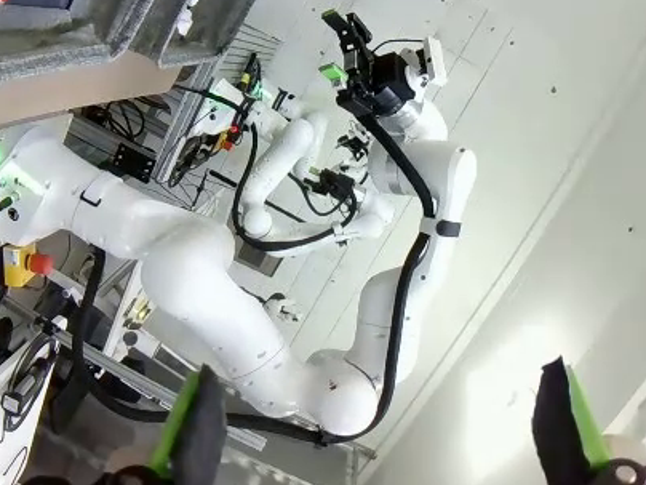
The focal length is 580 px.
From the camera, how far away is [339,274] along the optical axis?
12.445ft

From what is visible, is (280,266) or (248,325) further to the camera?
(280,266)

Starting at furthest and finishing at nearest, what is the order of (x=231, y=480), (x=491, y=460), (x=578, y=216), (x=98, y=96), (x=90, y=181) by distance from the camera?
(x=231, y=480) > (x=578, y=216) > (x=491, y=460) > (x=90, y=181) > (x=98, y=96)

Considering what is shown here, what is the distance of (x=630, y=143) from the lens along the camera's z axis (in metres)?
2.980

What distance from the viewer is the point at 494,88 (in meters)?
3.429

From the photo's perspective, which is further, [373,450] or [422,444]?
[373,450]

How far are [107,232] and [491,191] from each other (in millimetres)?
3132

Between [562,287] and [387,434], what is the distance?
6.488ft

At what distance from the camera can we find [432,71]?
814 millimetres

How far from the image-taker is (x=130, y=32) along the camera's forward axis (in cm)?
55.0

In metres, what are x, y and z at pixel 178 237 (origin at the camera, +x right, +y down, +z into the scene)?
(-0.213, -0.006, 0.835)

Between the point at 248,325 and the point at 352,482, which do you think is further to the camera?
the point at 352,482

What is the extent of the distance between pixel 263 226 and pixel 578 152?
95.75 inches

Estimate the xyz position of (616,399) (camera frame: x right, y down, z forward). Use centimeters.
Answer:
(121.3, 66.1, 214.3)

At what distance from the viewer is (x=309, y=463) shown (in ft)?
13.616

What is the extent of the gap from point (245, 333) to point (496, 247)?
314.1cm

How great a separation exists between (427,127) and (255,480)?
337.1 cm

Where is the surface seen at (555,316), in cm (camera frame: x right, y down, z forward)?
(126.3, 40.7, 297.1)

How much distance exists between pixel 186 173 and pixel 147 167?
0.963 ft

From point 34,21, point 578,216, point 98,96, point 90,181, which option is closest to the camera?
point 34,21

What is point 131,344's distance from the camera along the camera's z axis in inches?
95.50

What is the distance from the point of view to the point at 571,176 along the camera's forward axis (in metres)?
3.530

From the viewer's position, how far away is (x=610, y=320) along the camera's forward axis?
2.459 meters
